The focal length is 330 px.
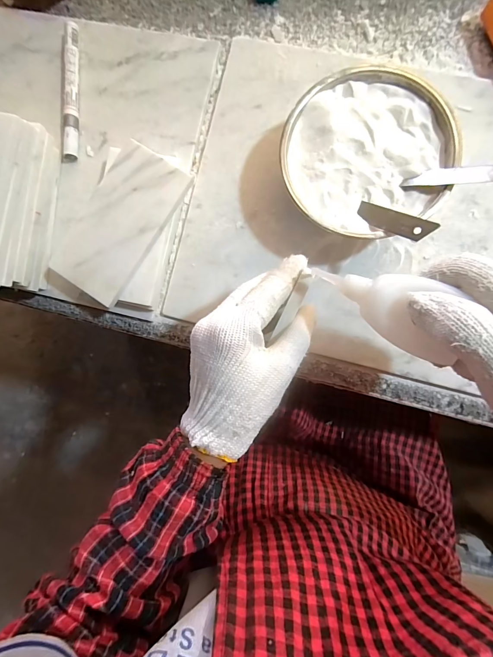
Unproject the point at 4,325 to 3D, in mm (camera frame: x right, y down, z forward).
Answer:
(-870, -10, 1197)

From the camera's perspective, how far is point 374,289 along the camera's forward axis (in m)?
0.207

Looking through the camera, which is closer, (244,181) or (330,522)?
(330,522)

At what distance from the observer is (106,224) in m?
0.319

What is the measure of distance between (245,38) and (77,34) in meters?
0.179

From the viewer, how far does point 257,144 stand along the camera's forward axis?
345 mm

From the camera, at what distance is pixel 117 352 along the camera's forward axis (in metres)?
1.168

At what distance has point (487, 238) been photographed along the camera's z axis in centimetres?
32.4

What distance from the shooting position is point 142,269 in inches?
12.78

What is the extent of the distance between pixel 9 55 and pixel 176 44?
0.626ft

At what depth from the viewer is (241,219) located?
0.344 meters

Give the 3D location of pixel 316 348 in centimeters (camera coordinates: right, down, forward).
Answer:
(7.1, 2.0, 33.7)

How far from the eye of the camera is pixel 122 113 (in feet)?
1.171

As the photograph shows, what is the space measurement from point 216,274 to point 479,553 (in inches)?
24.19

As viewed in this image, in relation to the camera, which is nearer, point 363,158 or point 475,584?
point 363,158

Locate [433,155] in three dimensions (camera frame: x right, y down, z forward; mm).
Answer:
(162, -150, 289)

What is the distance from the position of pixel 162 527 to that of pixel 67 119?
39.8cm

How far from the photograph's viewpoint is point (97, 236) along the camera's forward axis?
0.320 meters

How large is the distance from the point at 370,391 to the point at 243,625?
0.228 metres

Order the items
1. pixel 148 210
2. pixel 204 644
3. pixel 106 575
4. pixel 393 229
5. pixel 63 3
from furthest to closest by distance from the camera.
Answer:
1. pixel 63 3
2. pixel 148 210
3. pixel 393 229
4. pixel 106 575
5. pixel 204 644

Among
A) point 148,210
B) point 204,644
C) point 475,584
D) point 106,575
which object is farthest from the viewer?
point 475,584

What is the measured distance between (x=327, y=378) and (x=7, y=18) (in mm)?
538

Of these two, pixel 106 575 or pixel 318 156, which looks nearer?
pixel 106 575
